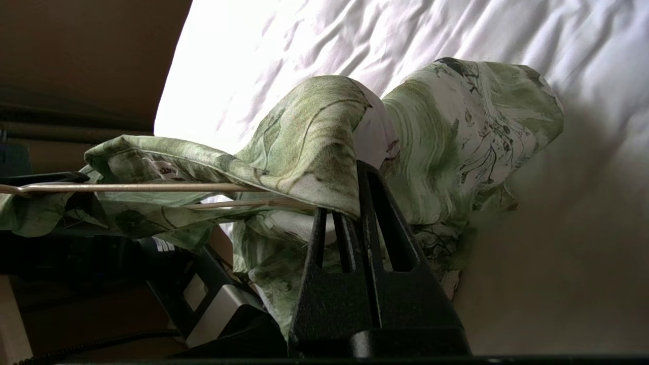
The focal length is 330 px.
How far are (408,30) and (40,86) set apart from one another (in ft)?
4.322

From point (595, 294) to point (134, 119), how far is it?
5.078 feet

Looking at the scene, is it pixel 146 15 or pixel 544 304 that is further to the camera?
pixel 146 15

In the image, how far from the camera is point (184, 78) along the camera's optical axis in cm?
68.4

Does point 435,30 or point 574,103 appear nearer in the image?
point 574,103

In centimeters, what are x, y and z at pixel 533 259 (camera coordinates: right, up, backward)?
(21.4, -7.8, -33.0)

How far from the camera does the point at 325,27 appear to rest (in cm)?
48.9

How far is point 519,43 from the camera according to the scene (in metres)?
0.346

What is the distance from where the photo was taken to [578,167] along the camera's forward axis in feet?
1.025

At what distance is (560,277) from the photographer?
0.315 meters

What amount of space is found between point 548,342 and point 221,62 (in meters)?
0.646

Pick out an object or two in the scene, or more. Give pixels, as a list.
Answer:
- green flower-print shirt [304, 147]

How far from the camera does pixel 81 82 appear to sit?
1.202 m

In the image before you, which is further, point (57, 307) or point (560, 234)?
point (57, 307)

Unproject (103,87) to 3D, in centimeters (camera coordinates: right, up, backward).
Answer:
(-86.1, 37.0, -125.5)

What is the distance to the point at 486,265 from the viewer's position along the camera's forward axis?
0.355 meters

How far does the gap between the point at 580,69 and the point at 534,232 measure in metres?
0.168

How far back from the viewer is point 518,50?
347 mm
